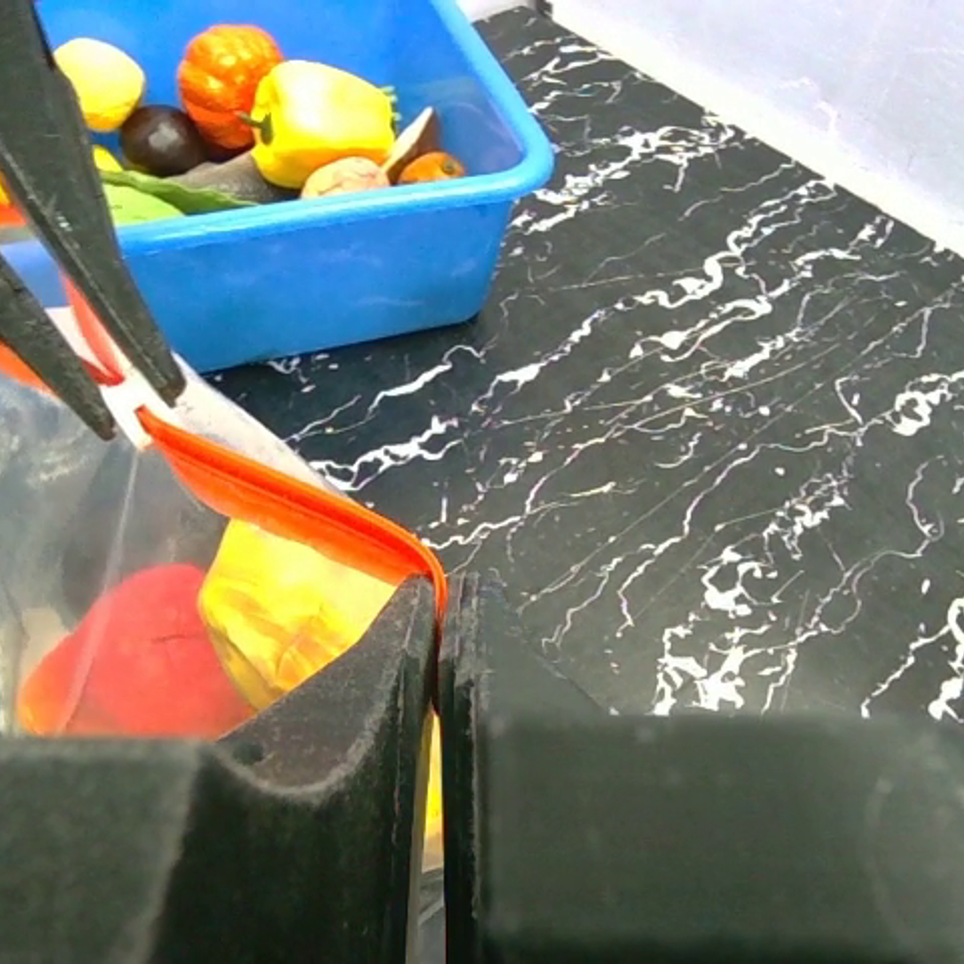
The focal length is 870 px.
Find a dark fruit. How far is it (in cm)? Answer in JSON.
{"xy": [163, 145], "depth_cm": 59.7}
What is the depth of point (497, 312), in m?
0.591
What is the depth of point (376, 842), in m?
0.073
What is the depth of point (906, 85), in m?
0.660
